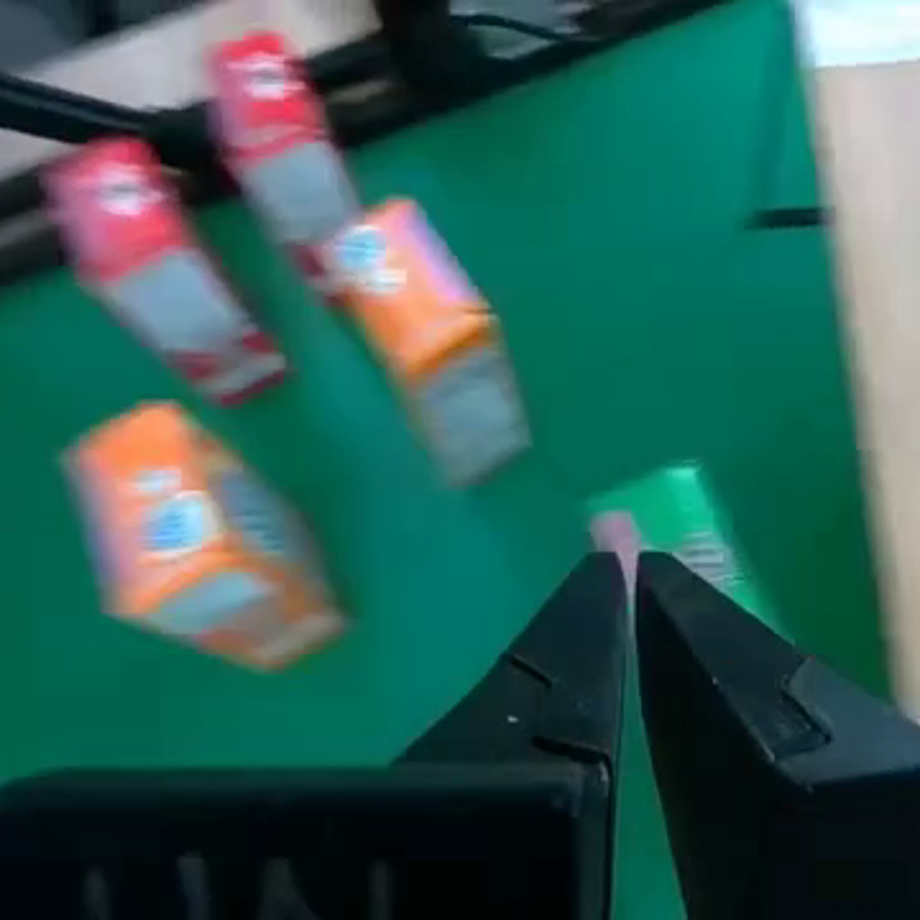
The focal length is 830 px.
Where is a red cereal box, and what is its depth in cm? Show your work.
Pixel: (146, 269)
Opposite edges: (74, 152), (235, 401)
Size in the image = √((235 - 74)² + (401 - 152)²) = 297 px
Physical size ≈ 13.5 cm
Depth = focal length · physical size / size in the image = 830 · 13.5 / 297 = 37.7 cm
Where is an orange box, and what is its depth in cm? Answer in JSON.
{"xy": [208, 566], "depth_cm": 28.5}
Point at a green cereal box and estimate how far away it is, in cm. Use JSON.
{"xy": [658, 512], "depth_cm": 26.9}
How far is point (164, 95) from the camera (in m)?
0.564
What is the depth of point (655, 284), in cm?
44.9
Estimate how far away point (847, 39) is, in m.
0.309
